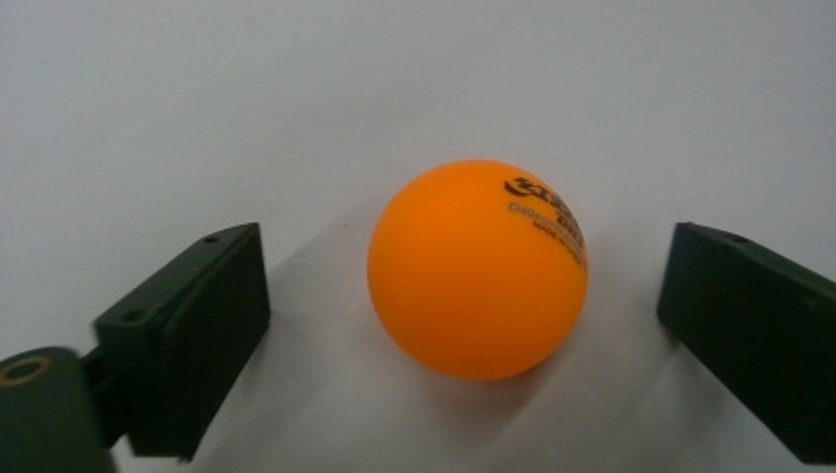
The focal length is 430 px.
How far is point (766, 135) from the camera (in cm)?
12.0
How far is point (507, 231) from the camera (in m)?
0.065
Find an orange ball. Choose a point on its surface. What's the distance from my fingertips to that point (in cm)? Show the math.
Where the fingertips would meet: pixel (456, 244), depth ≈ 11.2 cm
Orange ball: pixel (478, 251), depth ≈ 6.6 cm
Forward = object depth − fingertip depth = 6.6 − 11.2 = -4.6 cm
Right of the fingertips ≈ -0.1 cm
Down from the fingertips ≈ 0.0 cm
Distance = √(forward² + right² + down²) = √((-4.6)² + (-0.1)² + 0.0²) = 4.6 cm
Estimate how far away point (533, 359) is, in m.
0.073
